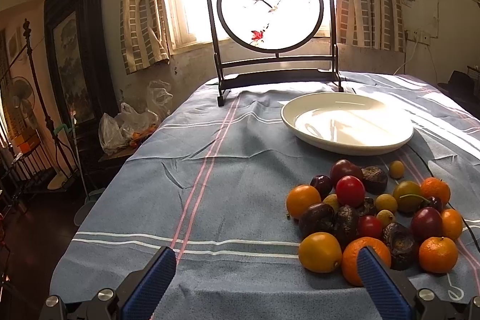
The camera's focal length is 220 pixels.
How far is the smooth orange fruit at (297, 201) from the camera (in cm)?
23.2
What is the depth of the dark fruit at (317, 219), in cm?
21.4
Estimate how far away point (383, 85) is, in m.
0.651
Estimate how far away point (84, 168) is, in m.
1.306
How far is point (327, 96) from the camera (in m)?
0.472
